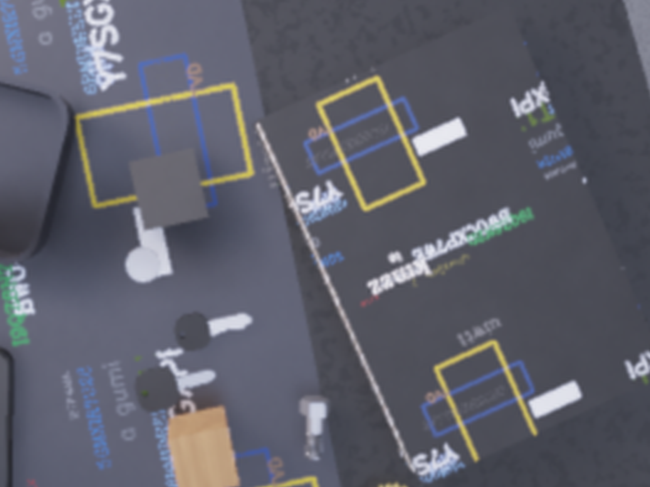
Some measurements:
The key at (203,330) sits 39.7 cm from the camera.
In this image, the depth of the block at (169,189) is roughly 36.8 cm.
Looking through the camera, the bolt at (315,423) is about 40.8 cm away.
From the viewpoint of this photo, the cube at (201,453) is 37.2 cm away.
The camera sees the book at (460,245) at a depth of 40.6 cm.
